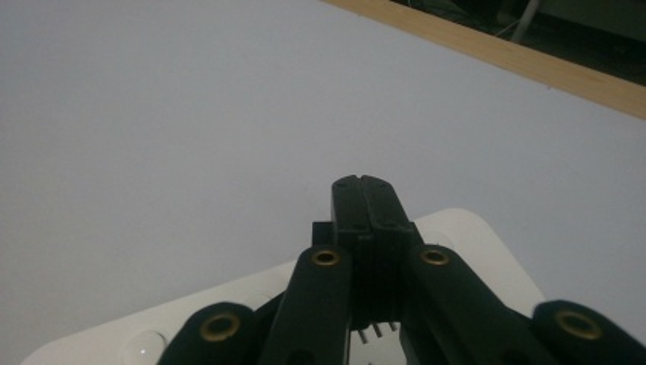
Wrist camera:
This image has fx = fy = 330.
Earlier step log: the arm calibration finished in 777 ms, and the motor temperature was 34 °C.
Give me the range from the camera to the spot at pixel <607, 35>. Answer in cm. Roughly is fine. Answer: roughly 108 cm
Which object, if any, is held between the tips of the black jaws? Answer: No object is visible between the tips of the jaws.
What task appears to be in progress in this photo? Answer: No clear task is apparent.
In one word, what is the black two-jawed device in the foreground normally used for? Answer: Grasping
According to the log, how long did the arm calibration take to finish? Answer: 777 ms
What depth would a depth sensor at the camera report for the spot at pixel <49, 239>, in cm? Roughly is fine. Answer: roughly 18 cm
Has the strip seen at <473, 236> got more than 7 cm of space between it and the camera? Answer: yes
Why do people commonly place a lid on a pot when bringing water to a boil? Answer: A lid traps heat, so the water boils sooner.
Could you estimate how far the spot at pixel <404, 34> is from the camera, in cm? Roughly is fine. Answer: roughly 34 cm
